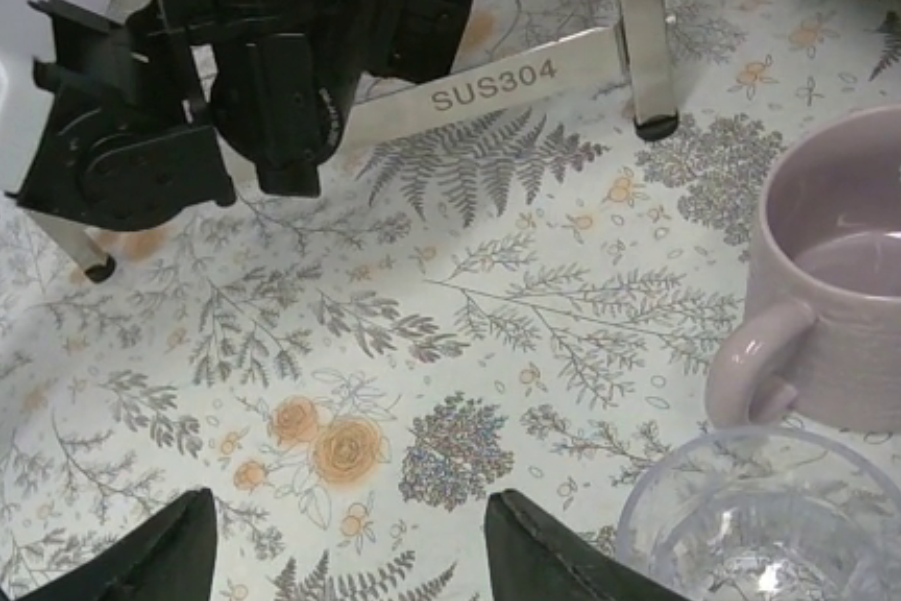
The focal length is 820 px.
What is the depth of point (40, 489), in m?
0.51
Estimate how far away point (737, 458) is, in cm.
33.6
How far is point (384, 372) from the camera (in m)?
0.44
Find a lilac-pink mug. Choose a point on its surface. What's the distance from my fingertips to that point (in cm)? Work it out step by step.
Where the fingertips would meet: pixel (351, 508), depth ≈ 14.9 cm
Lilac-pink mug: pixel (879, 318), depth ≈ 26.9 cm
Ahead = object depth − fingertip depth = 26.9 − 14.9 = 12.0 cm
Right of the fingertips ≈ 17.5 cm
Down from the fingertips ≈ -4.8 cm
Total distance = √(ahead² + right² + down²) = √(12.0² + 17.5² + (-4.8)²) = 21.8 cm
